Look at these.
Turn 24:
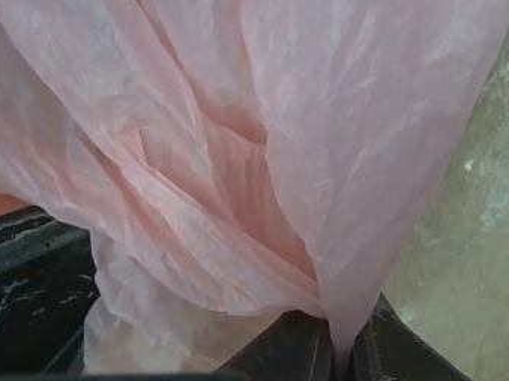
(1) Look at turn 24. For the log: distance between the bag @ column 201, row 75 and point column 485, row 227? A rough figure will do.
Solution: 12 centimetres
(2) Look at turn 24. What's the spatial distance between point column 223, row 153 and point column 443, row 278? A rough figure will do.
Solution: I get 11 centimetres.
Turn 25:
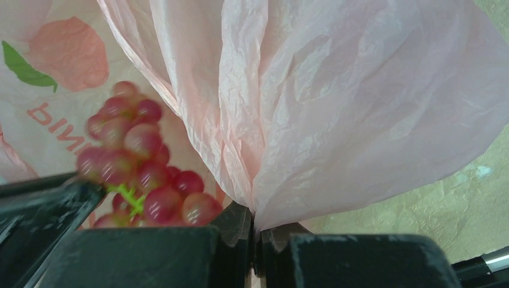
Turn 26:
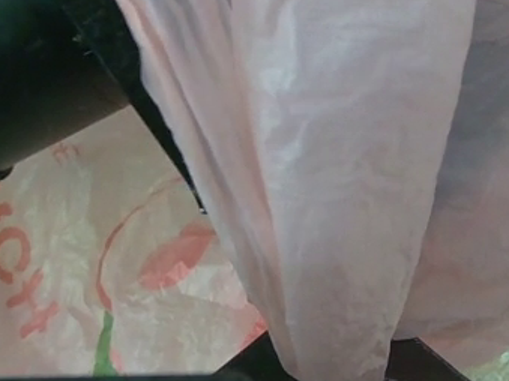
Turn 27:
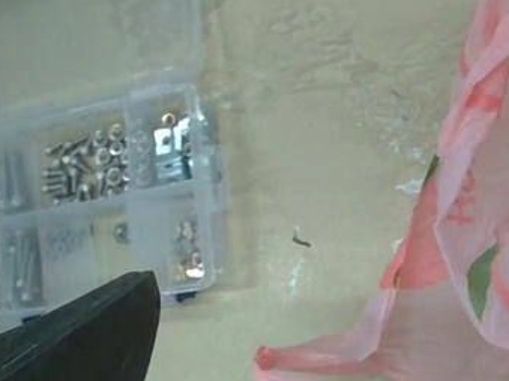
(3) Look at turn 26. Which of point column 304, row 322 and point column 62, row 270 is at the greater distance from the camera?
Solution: Farther: point column 62, row 270
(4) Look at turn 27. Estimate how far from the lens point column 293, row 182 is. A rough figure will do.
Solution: About 43 centimetres from the camera.
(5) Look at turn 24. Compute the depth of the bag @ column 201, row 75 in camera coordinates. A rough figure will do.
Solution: I'd say 15 centimetres.
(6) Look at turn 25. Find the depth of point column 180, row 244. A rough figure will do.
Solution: 3 centimetres or so.
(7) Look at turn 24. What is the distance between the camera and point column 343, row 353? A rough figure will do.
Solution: The camera is 9 centimetres from point column 343, row 353.
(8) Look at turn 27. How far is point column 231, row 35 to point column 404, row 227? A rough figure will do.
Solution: Somewhere around 18 centimetres.
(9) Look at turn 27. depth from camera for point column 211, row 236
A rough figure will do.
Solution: I'd estimate 44 centimetres.
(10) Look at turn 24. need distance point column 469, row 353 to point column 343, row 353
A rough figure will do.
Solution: Close to 16 centimetres.
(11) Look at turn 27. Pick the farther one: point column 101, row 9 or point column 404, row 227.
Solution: The farther one is point column 101, row 9.
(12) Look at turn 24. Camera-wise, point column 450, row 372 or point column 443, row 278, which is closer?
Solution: I'd say point column 450, row 372.
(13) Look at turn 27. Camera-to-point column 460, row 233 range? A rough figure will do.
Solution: Close to 30 centimetres.
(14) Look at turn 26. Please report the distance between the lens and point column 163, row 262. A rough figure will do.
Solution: Maybe 24 centimetres.
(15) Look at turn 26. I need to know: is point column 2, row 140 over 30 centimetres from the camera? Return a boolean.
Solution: False
